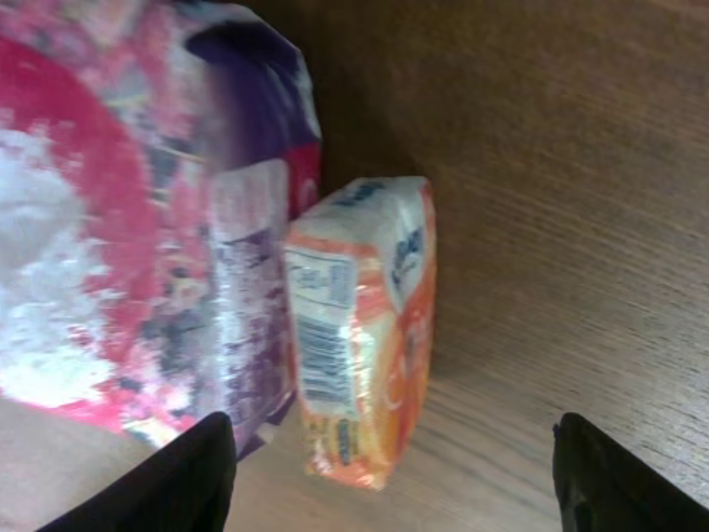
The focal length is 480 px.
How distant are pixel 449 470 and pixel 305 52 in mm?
159

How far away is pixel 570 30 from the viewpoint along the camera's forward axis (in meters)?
0.114

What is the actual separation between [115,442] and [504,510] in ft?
0.670

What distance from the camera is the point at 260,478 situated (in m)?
0.233

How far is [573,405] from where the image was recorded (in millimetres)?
154

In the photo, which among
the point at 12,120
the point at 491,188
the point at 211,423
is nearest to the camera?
the point at 211,423

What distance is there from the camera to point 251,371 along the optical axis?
13.6 centimetres

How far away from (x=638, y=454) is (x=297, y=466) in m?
0.140

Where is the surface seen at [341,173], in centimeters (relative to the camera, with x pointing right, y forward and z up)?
(-0.4, 15.3, 2.9)

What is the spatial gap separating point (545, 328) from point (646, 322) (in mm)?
29

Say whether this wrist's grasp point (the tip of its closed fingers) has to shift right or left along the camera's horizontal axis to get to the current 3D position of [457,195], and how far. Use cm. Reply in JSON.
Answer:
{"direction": "right", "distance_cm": 2.4}

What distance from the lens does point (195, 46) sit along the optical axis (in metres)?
0.099

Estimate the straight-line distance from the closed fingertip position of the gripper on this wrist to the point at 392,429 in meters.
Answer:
0.032

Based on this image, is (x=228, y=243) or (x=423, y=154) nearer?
(x=228, y=243)

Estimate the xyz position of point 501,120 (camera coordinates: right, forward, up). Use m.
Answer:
(0.040, 0.128, 0.040)

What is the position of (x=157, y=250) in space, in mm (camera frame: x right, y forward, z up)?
(-47, 117, 4)

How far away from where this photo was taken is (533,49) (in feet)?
0.390

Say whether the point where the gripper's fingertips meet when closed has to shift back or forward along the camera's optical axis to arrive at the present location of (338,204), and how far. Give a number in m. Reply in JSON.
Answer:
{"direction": "forward", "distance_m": 0.023}

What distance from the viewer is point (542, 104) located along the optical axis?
12.3 cm

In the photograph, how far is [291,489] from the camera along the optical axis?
0.228 metres

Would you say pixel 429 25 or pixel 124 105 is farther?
pixel 429 25

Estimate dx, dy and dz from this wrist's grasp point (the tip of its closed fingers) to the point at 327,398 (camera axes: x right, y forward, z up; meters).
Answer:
(-0.013, 0.024, 0.002)

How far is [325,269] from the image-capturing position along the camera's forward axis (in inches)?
4.10

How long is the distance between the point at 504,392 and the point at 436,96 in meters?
0.100

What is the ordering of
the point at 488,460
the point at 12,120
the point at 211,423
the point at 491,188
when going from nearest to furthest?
the point at 211,423
the point at 12,120
the point at 491,188
the point at 488,460
